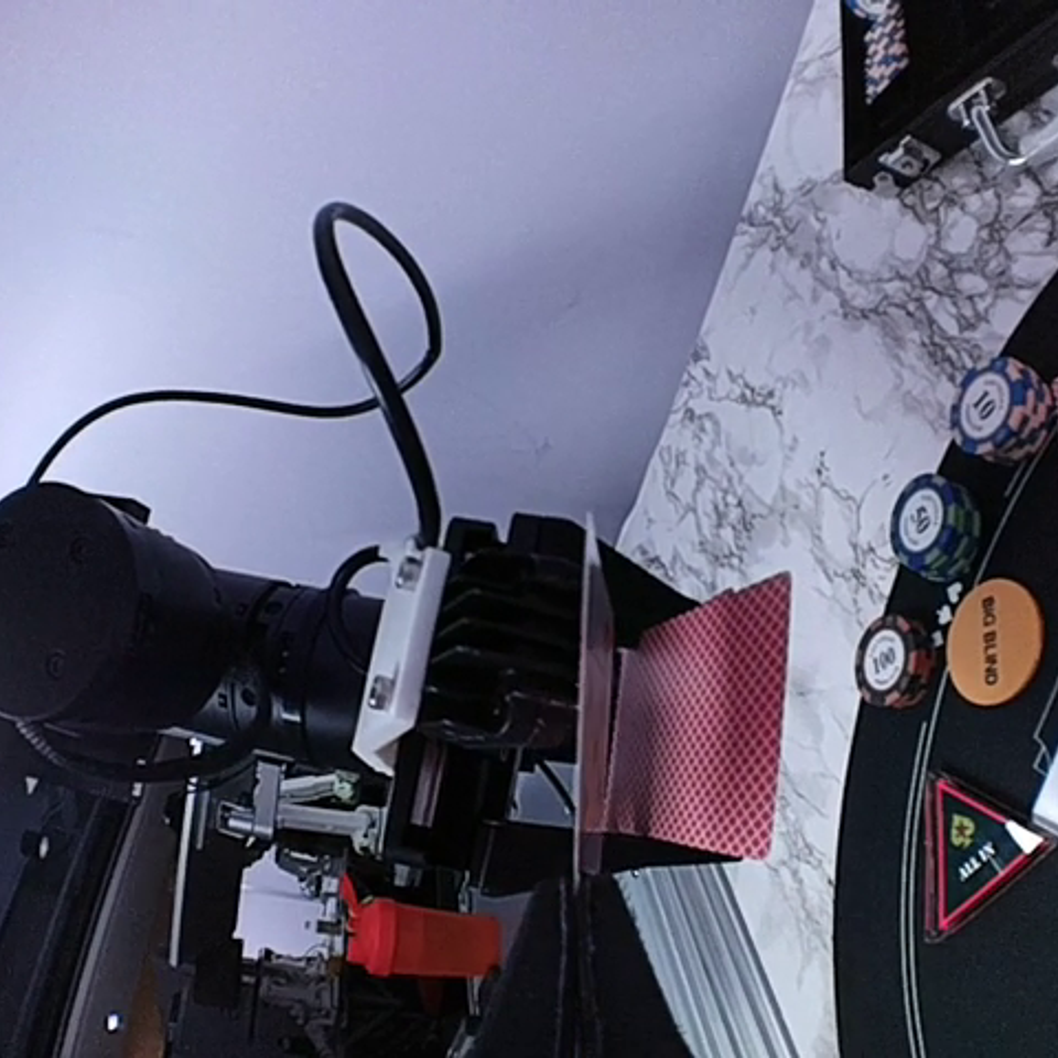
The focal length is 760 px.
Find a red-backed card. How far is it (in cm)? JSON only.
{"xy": [697, 754], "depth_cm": 18.1}
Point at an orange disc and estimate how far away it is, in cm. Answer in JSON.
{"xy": [995, 638], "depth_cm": 25.8}
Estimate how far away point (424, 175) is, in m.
0.580
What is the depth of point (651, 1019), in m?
0.061
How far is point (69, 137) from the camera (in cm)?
50.0
